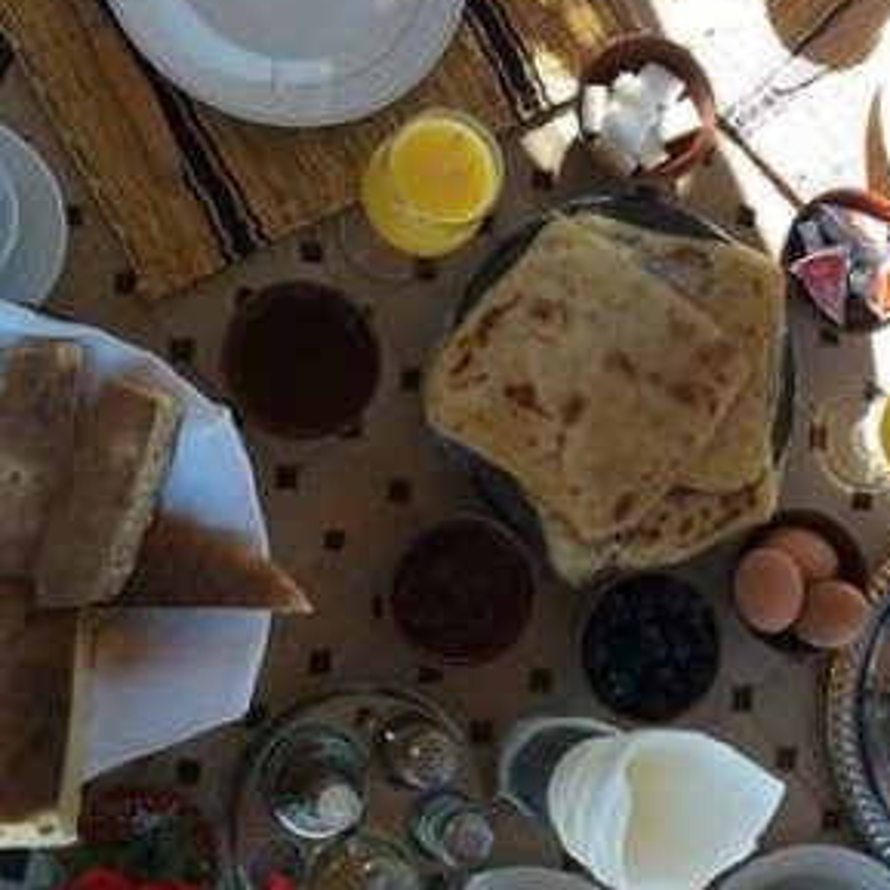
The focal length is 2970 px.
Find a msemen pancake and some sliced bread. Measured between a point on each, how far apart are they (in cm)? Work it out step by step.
Msemen pancake: pixel (586, 380), depth ≈ 171.3 cm
Sliced bread: pixel (106, 494), depth ≈ 162.6 cm
Difference in the image plane ≈ 27.1 cm
Depth difference = 171.3 − 162.6 = 8.7 cm
Straight-line distance = √(difference in the image plane² + depth difference²) = √(27.1² + 8.7²) = 28.5 cm
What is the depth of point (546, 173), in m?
1.880
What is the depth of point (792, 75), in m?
1.914
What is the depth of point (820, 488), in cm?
190.4
